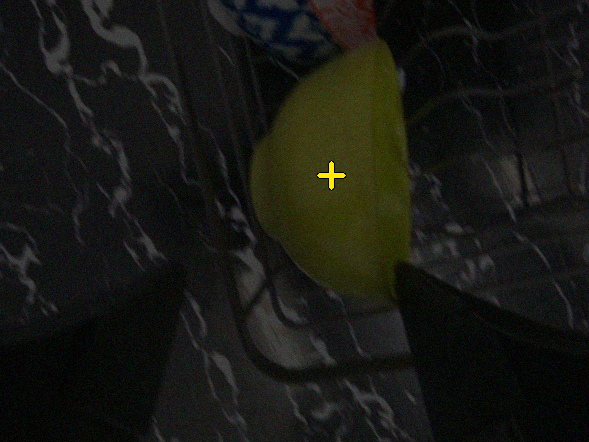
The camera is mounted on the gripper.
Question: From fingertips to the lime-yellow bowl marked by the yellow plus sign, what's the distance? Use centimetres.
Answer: approx. 4.9 centimeters

